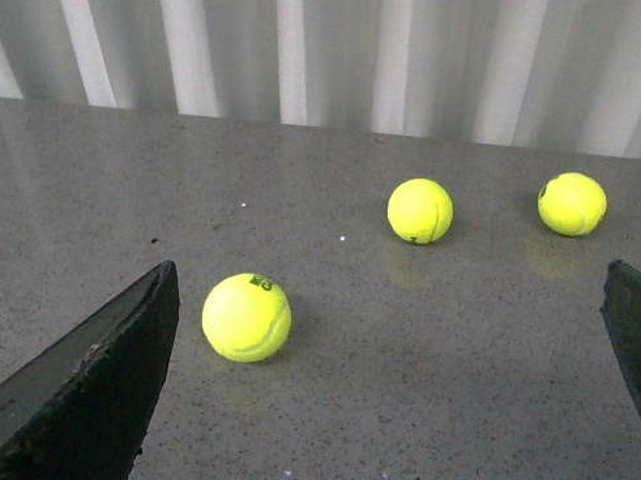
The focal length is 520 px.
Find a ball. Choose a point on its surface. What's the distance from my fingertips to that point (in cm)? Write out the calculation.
Where the fingertips would meet: pixel (384, 284), depth ~ 10.2 cm
Ball: pixel (248, 317), depth ~ 37.6 cm
Forward = object depth - fingertip depth = 37.6 - 10.2 = 27.4 cm
Right of the fingertips ~ -7.4 cm
Down from the fingertips ~ 8.2 cm
Total distance = sqrt(forward**2 + right**2 + down**2) = sqrt(27.4**2 + (-7.4)**2 + 8.2**2) = 29.5 cm
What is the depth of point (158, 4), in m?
0.699
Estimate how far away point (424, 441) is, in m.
0.355
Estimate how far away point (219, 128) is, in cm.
74.6
